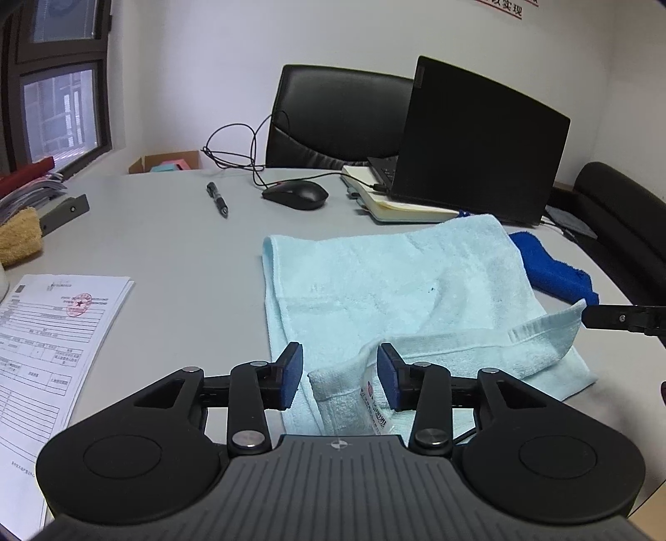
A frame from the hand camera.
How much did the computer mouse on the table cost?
I can't tell from a photo.

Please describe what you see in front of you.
I see a light grey table with a partly folded light blue towel in front of my gripper, and a laptop, a mouse, a pen and a notebook further back. Printed papers lie on the left, and a dark blue cloth sits on the right near the laptop. Black chairs stand behind the table, and there is a window on the left.

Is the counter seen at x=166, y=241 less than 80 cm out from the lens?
yes

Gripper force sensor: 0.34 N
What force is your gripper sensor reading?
My gripper force sensor reads 0.34 N.

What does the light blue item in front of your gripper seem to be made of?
It seems to be made of soft terry cloth.

